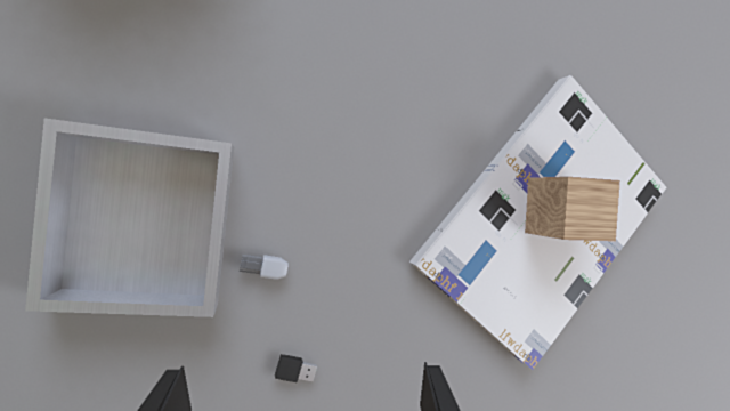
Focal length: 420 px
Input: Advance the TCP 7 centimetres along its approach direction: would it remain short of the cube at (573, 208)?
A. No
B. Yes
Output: B
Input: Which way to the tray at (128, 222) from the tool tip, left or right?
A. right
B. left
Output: B
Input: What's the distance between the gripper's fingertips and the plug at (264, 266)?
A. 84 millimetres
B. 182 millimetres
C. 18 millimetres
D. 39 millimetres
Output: B
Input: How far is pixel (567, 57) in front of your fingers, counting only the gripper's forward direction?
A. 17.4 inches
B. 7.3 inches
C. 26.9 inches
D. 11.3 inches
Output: D
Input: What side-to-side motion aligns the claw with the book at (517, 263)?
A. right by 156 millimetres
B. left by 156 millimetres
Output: A
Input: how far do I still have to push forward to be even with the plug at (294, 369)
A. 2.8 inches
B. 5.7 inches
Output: B
